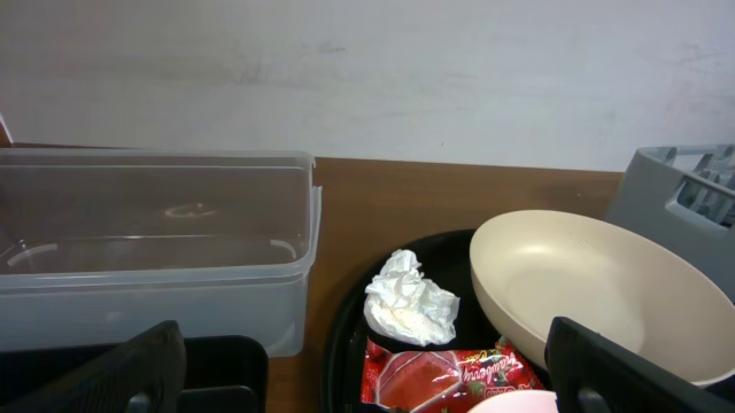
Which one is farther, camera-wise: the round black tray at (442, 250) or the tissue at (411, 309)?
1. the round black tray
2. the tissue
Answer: 1
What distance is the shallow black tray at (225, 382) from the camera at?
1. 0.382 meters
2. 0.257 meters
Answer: 2
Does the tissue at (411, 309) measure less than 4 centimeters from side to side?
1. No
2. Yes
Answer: 1
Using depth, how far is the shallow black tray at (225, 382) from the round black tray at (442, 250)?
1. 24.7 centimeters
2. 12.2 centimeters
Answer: 1
